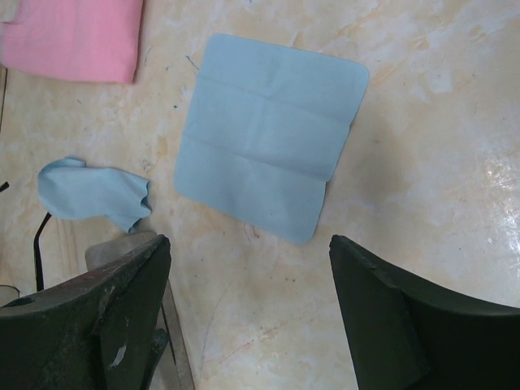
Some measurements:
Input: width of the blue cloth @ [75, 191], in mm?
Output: around 51 millimeters
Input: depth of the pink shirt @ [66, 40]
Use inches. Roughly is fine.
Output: around 12 inches
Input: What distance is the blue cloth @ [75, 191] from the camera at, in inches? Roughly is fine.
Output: around 13 inches
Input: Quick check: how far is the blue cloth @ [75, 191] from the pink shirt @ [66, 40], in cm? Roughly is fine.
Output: around 15 centimeters
